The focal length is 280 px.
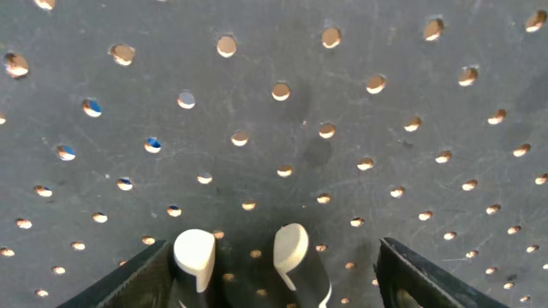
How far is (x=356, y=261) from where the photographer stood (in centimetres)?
11.6

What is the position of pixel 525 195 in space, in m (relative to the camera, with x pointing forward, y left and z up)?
(0.102, -0.095, -0.015)

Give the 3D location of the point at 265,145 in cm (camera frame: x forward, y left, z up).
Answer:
(8.5, 0.1, 0.3)

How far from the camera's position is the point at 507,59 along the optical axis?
0.244ft

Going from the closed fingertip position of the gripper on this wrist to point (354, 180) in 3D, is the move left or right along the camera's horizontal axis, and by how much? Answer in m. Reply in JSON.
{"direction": "right", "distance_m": 0.029}

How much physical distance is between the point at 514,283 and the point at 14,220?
21.2cm

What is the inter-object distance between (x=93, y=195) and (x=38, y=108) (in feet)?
0.102

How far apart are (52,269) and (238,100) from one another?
0.333ft

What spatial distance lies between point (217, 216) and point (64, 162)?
51 millimetres

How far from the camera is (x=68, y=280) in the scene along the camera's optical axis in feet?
0.362

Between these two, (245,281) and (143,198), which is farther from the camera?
(245,281)

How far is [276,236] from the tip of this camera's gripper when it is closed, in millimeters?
8

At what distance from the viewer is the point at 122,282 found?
0.236 ft

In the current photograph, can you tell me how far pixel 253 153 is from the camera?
86 mm

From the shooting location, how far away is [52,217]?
0.311ft

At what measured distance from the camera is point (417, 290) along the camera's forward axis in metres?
0.067

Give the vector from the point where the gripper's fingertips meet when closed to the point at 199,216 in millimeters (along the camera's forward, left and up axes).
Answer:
(3, 25, 14)

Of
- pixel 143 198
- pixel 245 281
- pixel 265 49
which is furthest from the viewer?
pixel 245 281

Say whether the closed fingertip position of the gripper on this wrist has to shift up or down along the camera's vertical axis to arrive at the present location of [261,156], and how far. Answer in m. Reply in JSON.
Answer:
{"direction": "up", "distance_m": 0.035}

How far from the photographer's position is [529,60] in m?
0.075

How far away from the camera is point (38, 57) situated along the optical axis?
0.223 ft

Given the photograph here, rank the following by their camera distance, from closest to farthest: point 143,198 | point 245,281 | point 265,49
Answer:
point 265,49, point 143,198, point 245,281

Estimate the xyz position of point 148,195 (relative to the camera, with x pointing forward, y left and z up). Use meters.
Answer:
(0.093, 0.040, -0.014)

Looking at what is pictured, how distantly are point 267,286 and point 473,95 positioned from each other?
0.343ft

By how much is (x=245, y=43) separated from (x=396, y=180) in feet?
0.221

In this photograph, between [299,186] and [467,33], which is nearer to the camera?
[467,33]

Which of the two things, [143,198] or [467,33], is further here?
[143,198]
